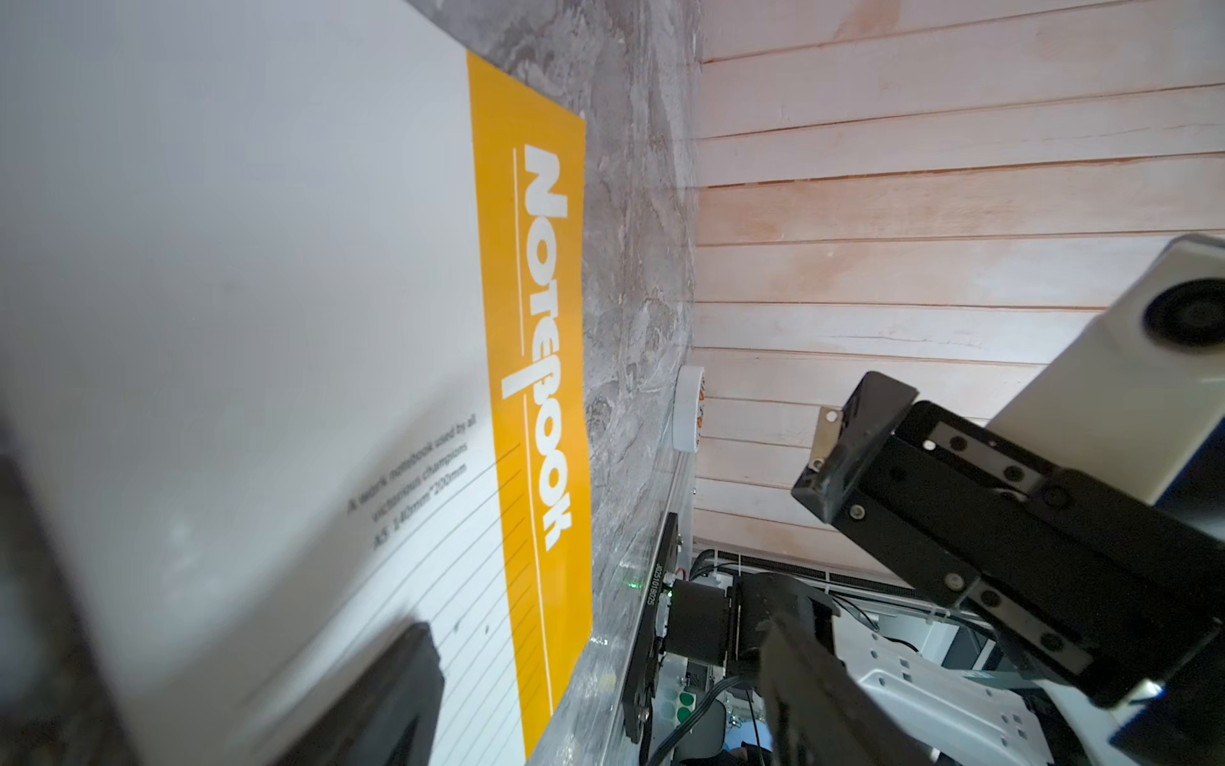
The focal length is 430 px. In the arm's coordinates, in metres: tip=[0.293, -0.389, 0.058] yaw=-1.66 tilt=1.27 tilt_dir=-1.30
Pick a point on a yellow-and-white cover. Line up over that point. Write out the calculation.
Yellow-and-white cover: at (291, 198)
Where the gripper would land: (447, 600)
Offset right in the picture ~ -0.034 m
Offset up in the picture ~ 0.081 m
Picture right, in the arm's axes = (cos(yaw), sin(yaw)) = (cos(-1.66), sin(-1.66)) = (-0.089, -0.996)
Picture up, in the arm's axes = (-sin(yaw), cos(yaw)) = (0.996, -0.089)
Move = offset right * picture right + offset up * picture up = -0.034 * (-0.089, -0.996) + 0.081 * (0.996, -0.089) = (0.084, 0.027) m
Target = tip + move = (0.293, -0.389) + (0.084, 0.027) = (0.377, -0.362) m
Length of the move = sqrt(0.084**2 + 0.027**2) = 0.088 m
Lined up already (within 0.02 m)? 0.088 >= 0.02, so no
